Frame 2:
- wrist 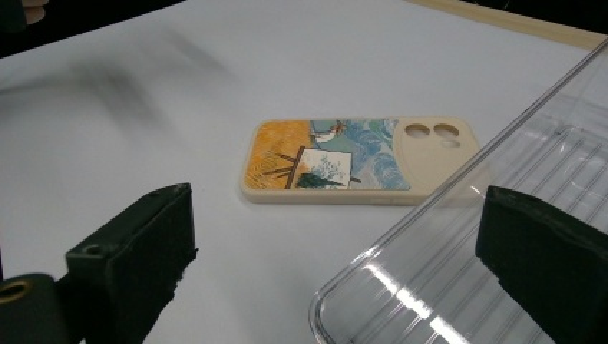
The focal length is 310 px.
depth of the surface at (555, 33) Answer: 37.3 cm
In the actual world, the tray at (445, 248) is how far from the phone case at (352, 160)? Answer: 8.1 cm
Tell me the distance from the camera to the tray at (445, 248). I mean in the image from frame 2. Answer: 18.1 cm
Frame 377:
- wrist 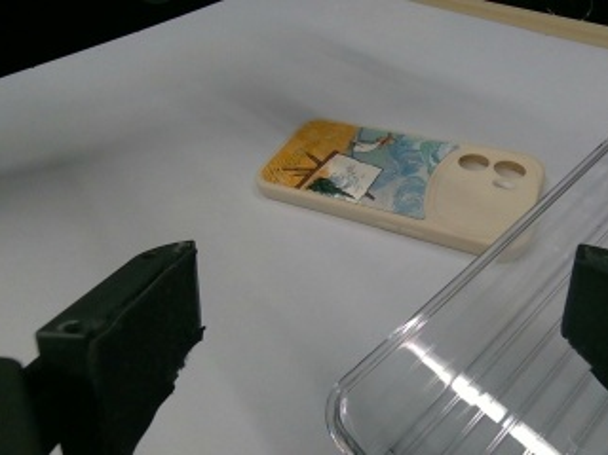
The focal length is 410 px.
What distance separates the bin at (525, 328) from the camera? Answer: 17.6 cm
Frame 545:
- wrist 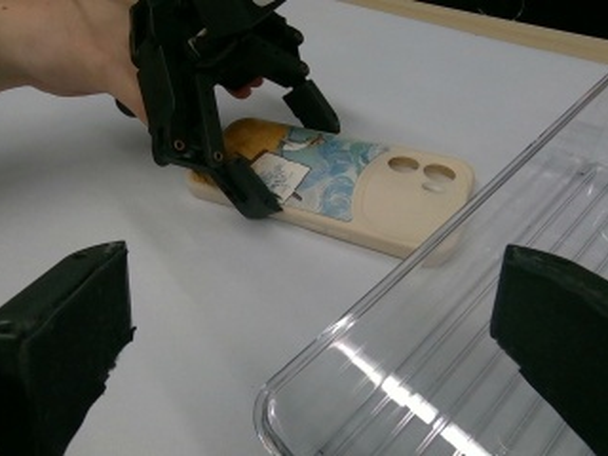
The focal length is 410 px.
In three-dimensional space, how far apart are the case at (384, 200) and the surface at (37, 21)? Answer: 23.2 cm
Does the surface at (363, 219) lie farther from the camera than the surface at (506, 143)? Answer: no
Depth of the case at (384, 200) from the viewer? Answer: 23.4 cm
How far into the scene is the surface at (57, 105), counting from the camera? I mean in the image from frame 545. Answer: 37.4 cm
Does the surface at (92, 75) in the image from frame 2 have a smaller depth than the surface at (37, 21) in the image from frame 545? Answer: no
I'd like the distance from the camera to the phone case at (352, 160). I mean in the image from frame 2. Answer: 22.0 cm
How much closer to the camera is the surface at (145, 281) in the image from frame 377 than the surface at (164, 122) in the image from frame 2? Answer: 23.1 cm
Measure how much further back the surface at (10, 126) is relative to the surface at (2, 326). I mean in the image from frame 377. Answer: 17.8 cm
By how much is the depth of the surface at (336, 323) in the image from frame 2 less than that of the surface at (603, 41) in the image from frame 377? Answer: 21.5 cm
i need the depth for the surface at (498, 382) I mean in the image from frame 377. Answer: 16.3 cm
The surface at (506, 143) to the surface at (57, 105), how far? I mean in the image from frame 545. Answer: 38.3 cm
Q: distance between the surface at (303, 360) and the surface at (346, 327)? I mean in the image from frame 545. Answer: 2.5 cm
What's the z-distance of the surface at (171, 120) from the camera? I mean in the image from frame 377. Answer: 37.0 cm
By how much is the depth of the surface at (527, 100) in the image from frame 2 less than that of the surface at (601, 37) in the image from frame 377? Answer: 11.7 cm
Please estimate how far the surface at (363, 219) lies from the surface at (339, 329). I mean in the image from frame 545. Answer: 6.4 cm
